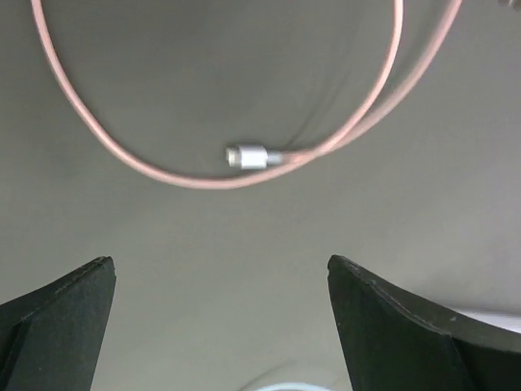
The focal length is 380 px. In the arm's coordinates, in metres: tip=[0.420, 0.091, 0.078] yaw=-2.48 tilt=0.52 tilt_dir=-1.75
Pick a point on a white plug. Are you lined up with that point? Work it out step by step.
White plug: at (247, 158)
Where the gripper would land: (177, 201)
Gap right in the image ≈ 0.037 m
Gap up in the image ≈ 0.020 m
Image right, in the arm's axes = (cos(yaw), sin(yaw)) = (cos(-2.48), sin(-2.48)) = (-0.789, -0.614)
Image up, in the arm's axes = (-sin(yaw), cos(yaw)) = (0.614, -0.789)
Move = gap right × image right + gap up × image up = 0.037 × (-0.789, -0.614) + 0.020 × (0.614, -0.789) = (-0.017, -0.038) m
Target = tip + move = (0.420, 0.091) + (-0.017, -0.038) = (0.403, 0.053) m
Length of the move = √((-0.017)² + (-0.038)²) = 0.042 m
Lined up (within 0.02 m)? 0.042 ≥ 0.02, so no
